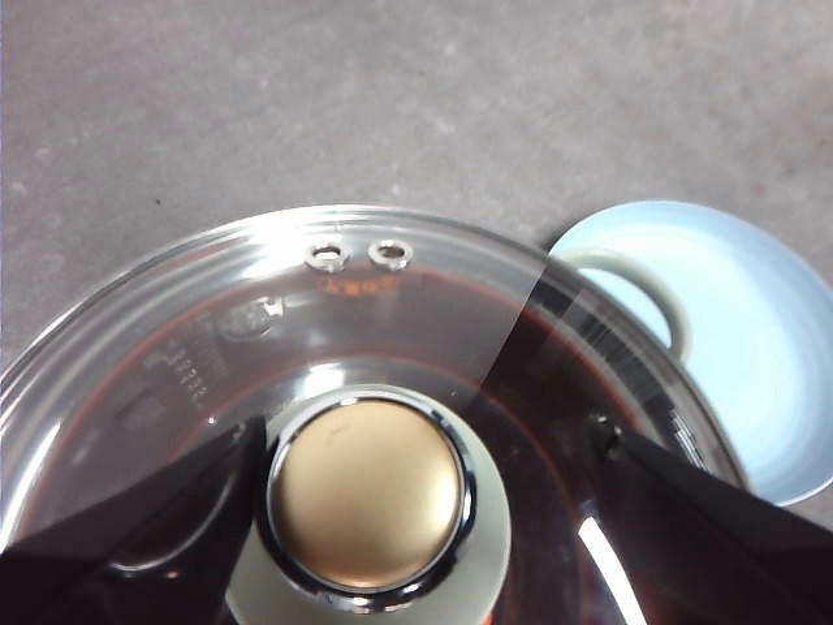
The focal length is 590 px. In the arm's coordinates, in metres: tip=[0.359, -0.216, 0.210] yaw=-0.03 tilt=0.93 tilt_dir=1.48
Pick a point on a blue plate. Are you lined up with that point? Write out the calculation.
Blue plate: pixel (756, 305)
Spot straight below the gripper: (425, 432)
Error right in the picture ≈ 0.233 m
Error up in the picture ≈ 0.167 m
Picture right, in the arm's axes = (cos(yaw), sin(yaw)) = (cos(-0.03), sin(-0.03)) = (1.000, -0.030)
Picture up, in the arm's axes = (-sin(yaw), cos(yaw)) = (0.030, 1.000)
Move = error right * picture right + error up * picture up = 0.233 * (1.000, -0.030) + 0.167 * (0.030, 1.000) = (0.238, 0.160) m
Goal = tip + move = (0.359, -0.216) + (0.238, 0.160) = (0.597, -0.056) m
Length of the move = sqrt(0.238^2 + 0.160^2) = 0.287 m
Lined up (within 0.02 m)? 0.287 >= 0.02, so no
